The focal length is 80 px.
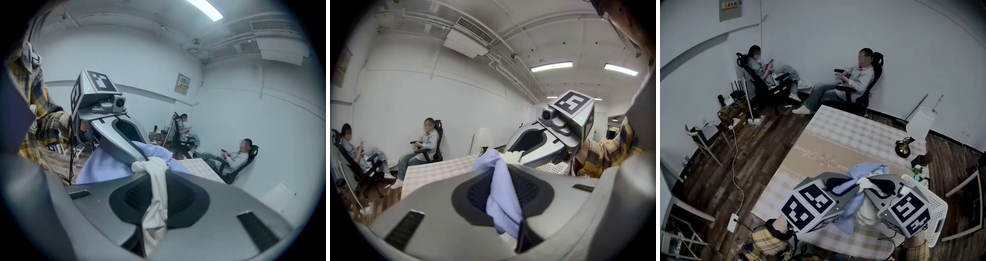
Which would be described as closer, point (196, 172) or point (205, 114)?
point (196, 172)

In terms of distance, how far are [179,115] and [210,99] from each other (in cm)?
89.6

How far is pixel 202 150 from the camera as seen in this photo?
1.688 meters

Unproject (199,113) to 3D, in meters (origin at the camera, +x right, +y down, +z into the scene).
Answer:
(1.003, -0.407, 1.907)

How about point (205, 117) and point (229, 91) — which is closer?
point (229, 91)

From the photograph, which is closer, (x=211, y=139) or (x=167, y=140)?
(x=211, y=139)

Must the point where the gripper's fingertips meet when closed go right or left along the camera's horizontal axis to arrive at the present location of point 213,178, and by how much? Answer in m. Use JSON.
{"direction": "right", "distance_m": 0.447}

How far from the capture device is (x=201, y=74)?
1764 millimetres

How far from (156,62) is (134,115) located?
131.9 centimetres

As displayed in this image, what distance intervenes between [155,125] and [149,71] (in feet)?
4.218

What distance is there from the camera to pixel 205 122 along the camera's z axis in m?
1.727

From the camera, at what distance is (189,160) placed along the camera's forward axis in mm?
715

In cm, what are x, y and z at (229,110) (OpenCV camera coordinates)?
(131.7, -35.7, 119.2)

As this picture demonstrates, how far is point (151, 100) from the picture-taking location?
5.745ft

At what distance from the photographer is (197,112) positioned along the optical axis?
195.6cm

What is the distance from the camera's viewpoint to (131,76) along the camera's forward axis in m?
1.352

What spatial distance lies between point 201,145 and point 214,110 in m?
0.863

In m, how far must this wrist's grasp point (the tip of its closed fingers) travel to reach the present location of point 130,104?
1.800

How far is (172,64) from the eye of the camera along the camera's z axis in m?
1.464

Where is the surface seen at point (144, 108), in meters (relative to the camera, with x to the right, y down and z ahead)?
(-0.398, -0.511, 1.776)

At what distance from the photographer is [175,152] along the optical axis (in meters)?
1.805

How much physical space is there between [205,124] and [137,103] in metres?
1.673

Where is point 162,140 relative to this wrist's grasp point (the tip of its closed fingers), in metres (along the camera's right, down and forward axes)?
(0.021, 0.219, 1.843)

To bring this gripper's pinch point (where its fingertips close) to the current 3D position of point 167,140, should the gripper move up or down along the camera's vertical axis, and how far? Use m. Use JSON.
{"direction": "down", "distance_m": 0.232}

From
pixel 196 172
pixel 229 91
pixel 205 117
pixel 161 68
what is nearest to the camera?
pixel 196 172

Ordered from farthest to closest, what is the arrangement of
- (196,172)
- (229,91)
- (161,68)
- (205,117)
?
(205,117) → (161,68) → (229,91) → (196,172)

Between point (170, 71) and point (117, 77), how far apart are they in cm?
115.4
